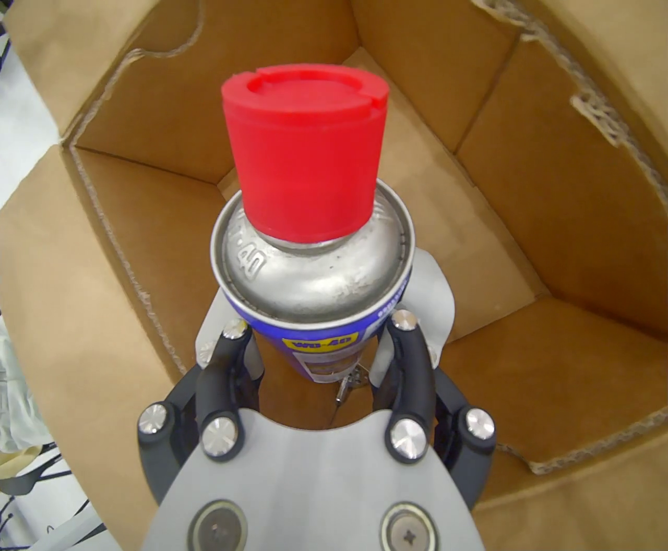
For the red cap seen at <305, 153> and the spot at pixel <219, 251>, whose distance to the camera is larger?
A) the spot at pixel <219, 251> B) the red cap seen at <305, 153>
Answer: A
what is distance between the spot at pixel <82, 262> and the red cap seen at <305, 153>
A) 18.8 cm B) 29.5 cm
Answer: A
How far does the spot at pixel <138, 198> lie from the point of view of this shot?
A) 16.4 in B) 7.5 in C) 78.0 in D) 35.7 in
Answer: B
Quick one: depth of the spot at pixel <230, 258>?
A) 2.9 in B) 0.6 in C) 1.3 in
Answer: A
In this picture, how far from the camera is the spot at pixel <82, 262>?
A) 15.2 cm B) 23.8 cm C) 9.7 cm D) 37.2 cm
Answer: A
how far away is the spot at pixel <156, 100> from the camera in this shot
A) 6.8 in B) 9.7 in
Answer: A
